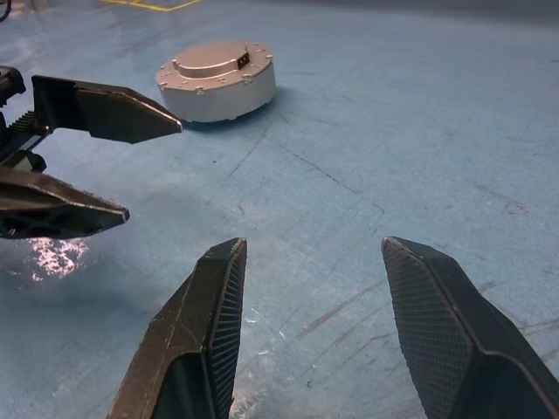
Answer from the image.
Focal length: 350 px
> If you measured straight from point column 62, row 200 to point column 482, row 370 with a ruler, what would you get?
0.128m
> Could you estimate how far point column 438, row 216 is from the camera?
0.183m
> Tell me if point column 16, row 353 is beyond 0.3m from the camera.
no
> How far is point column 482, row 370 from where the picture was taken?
0.060m
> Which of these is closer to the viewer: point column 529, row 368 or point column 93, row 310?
point column 529, row 368
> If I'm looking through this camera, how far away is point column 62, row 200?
0.117m
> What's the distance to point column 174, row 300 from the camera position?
0.072m
